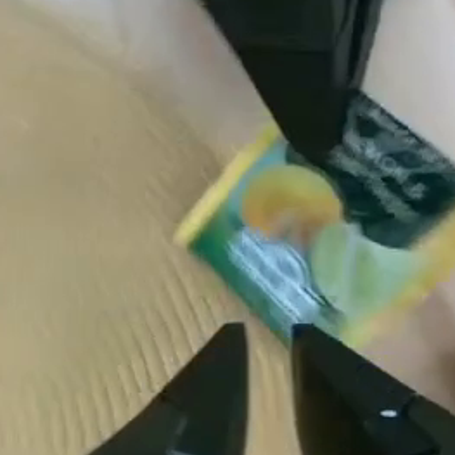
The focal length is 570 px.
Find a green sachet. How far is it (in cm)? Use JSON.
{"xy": [329, 237], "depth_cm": 15.7}
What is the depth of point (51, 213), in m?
0.187
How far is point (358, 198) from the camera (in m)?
0.151
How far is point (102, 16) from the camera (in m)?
0.192
